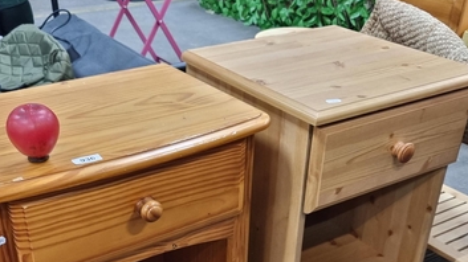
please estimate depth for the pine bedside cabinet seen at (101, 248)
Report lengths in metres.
~1.384 m
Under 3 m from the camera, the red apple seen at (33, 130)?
yes
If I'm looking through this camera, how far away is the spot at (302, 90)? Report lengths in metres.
~1.511 m
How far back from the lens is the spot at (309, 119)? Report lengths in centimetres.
~144.2 cm
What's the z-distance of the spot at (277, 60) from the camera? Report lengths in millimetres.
~1645 mm
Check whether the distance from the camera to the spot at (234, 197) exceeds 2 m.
no
